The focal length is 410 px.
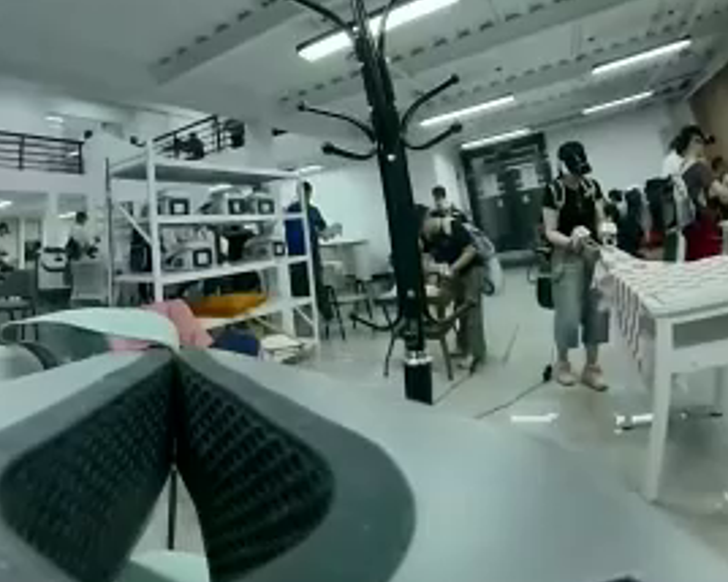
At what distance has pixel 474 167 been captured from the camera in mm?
6217

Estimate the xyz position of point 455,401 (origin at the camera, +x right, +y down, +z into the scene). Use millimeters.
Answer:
(633, 751, 3133)

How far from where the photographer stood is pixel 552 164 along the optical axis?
5767mm

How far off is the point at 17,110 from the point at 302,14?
396.9 cm

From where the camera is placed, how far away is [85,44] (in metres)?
2.255

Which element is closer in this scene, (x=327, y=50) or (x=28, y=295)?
(x=327, y=50)

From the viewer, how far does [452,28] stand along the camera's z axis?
3.480 metres

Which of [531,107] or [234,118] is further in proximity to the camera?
[531,107]

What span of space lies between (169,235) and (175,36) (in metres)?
1.639

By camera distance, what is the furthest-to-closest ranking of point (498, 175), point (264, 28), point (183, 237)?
point (498, 175), point (183, 237), point (264, 28)

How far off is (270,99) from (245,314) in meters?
2.587

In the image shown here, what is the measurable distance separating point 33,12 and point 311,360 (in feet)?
12.803

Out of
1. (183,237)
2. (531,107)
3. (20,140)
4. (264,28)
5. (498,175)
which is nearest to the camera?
(264,28)

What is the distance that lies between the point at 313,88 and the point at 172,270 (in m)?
2.745

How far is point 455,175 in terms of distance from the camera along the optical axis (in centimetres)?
617.5

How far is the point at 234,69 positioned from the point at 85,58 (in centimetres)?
144.1

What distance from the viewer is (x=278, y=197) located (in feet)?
13.981

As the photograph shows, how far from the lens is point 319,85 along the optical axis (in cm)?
428.5

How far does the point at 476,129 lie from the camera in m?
5.555

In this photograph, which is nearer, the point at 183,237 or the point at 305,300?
the point at 183,237

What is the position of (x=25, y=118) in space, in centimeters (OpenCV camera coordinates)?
(-401.4, -192.3, 350.8)

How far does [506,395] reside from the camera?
10.224 feet

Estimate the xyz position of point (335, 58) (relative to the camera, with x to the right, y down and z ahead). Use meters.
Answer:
(-0.137, -2.181, 3.639)
